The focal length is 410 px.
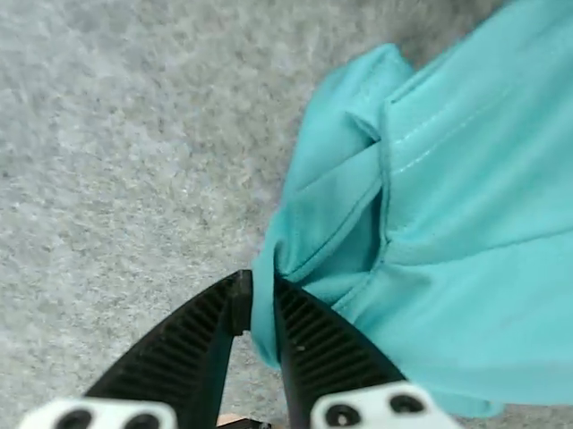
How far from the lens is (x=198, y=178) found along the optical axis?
0.146 metres

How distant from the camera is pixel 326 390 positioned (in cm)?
8.2

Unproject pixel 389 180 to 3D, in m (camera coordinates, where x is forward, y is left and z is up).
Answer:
(0.131, -0.036, 0.010)

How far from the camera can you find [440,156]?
0.128 m

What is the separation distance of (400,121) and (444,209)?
34mm

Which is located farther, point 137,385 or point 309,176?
point 309,176

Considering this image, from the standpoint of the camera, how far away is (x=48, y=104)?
13.2cm

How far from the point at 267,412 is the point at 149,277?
10.5 centimetres

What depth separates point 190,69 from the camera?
12.7 centimetres

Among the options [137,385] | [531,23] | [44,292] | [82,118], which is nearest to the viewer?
[137,385]

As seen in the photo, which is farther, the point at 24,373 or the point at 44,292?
the point at 24,373

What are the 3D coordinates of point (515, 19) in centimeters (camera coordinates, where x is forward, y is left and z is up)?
(11.4, -6.7, 5.4)

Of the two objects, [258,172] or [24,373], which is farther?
[24,373]

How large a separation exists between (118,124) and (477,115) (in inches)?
4.46

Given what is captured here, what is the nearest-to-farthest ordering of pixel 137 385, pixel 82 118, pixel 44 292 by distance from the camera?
pixel 137 385
pixel 82 118
pixel 44 292

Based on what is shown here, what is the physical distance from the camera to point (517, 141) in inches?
4.97

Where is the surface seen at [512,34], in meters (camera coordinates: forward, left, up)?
(0.115, -0.066, 0.050)

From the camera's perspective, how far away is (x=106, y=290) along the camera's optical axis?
17.3 centimetres

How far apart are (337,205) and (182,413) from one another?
81mm

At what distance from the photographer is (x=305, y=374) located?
8.6cm

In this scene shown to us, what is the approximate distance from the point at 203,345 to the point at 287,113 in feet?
0.253

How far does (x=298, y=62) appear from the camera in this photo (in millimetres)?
126
